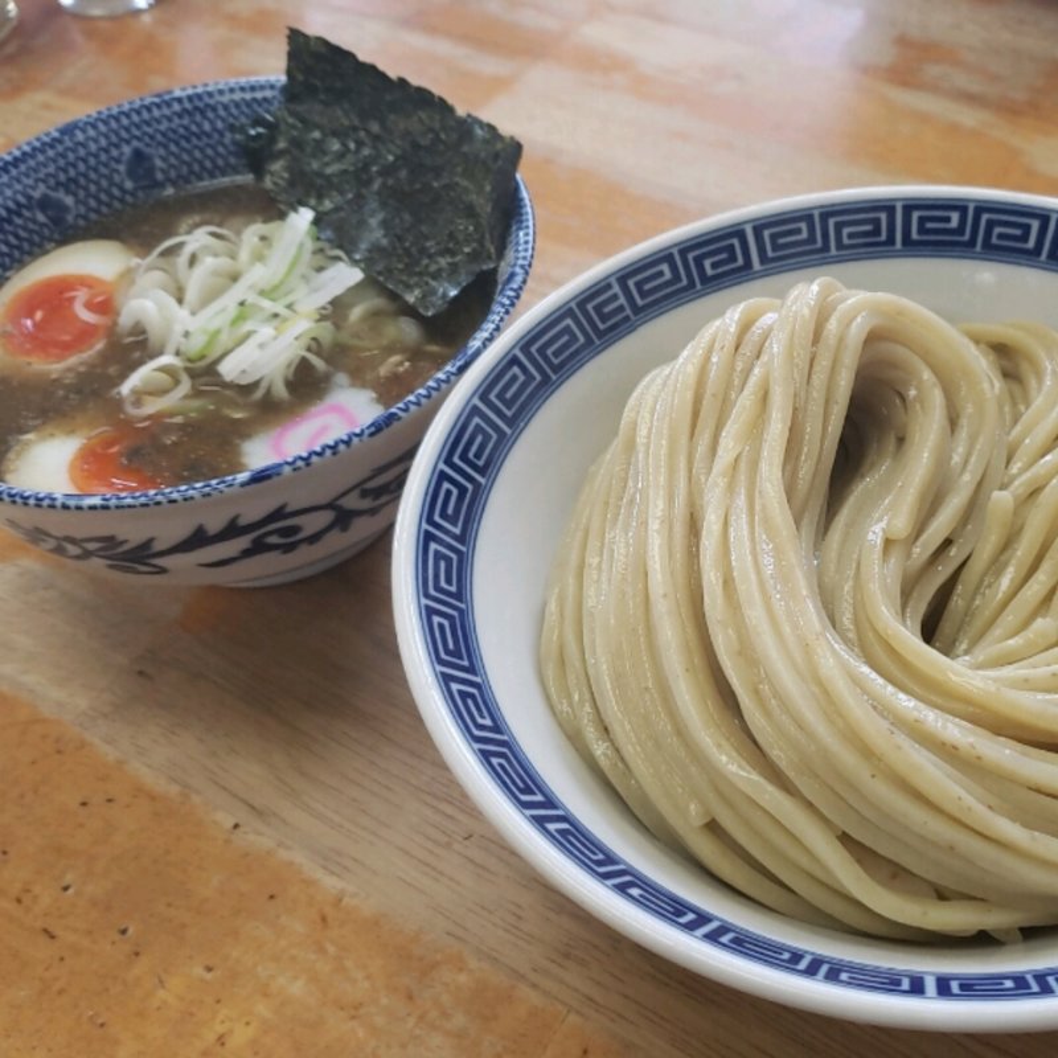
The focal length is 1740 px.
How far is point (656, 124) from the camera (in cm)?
61.8
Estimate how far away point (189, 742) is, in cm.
43.6
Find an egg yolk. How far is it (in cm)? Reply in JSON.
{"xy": [110, 463], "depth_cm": 45.7}
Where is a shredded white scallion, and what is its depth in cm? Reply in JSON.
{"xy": [232, 310], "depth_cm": 49.2}
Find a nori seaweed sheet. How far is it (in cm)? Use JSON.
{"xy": [385, 172], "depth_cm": 50.6}
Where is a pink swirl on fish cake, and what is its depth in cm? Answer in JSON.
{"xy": [312, 429], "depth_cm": 46.7}
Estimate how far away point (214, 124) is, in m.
0.53
